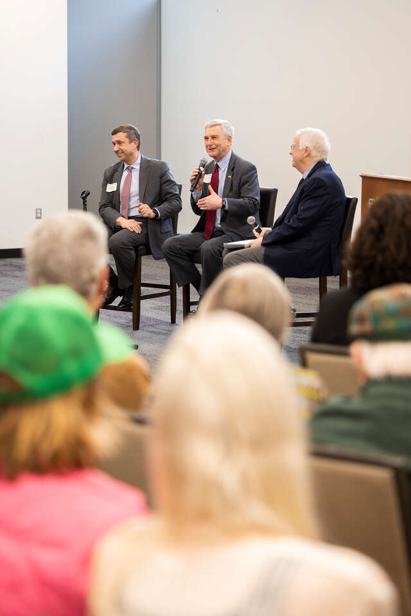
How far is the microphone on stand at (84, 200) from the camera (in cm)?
1310.9
